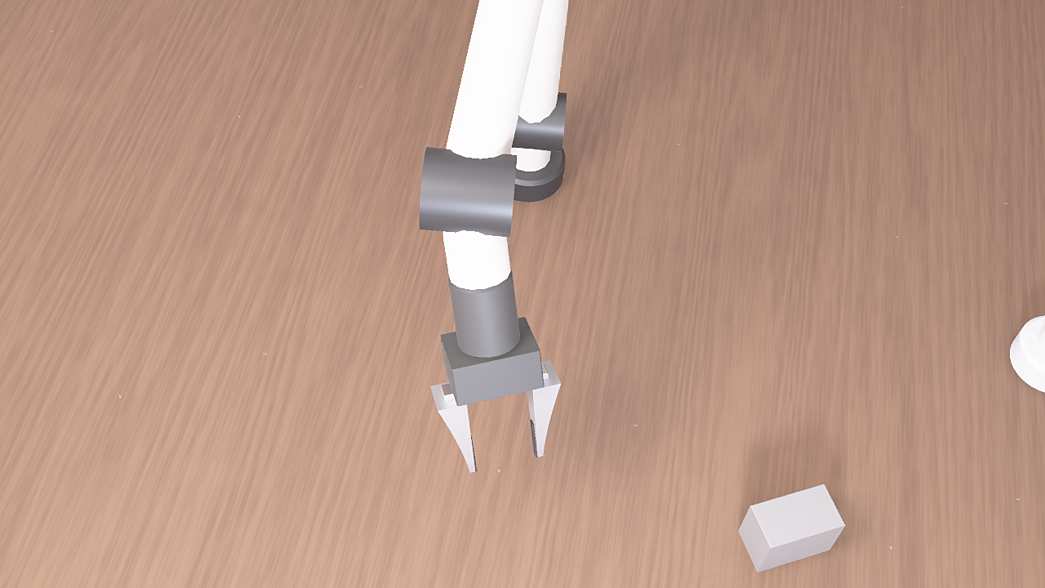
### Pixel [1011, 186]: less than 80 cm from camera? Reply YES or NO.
NO

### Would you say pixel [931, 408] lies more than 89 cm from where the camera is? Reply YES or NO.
YES

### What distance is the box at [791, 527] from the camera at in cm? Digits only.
114

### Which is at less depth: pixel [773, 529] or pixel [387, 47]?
pixel [773, 529]

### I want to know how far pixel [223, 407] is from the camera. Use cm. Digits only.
123

